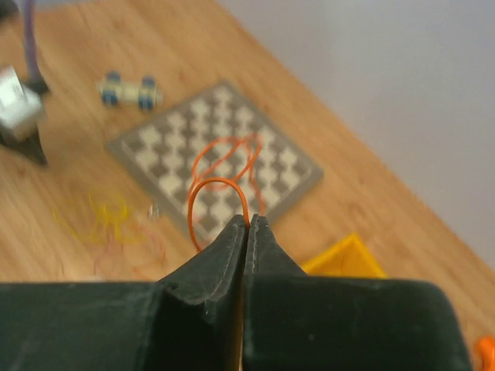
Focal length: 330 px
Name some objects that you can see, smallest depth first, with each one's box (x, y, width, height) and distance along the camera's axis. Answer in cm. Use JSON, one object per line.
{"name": "orange plastic object", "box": [301, 233, 86, 45], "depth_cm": 54.0}
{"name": "gray checkered board", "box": [107, 82, 216, 159], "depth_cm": 57.1}
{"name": "toy car", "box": [97, 72, 65, 39], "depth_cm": 61.1}

